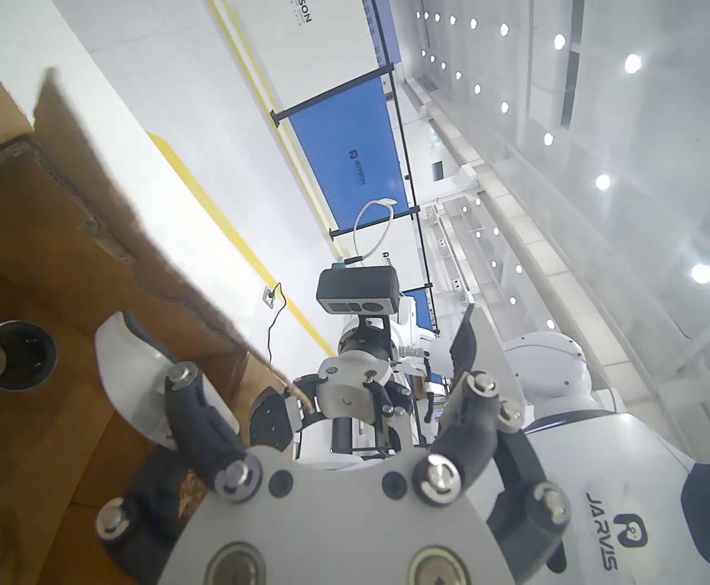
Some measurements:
Point x=354, y=185 has a depth from the camera of 2.93 metres.
From where the picture was taken, point x=320, y=85 is about 2.21 metres away.
Of the two, point x=520, y=72 and point x=163, y=56, the one nearest the camera is point x=163, y=56.
Seen from the camera, of point x=522, y=112 and point x=364, y=109 the further one is point x=522, y=112.
The camera sees point x=197, y=175 at a depth of 1.40 metres.
The actual distance between point x=364, y=109 and point x=197, y=175 is close to 1.71 metres.
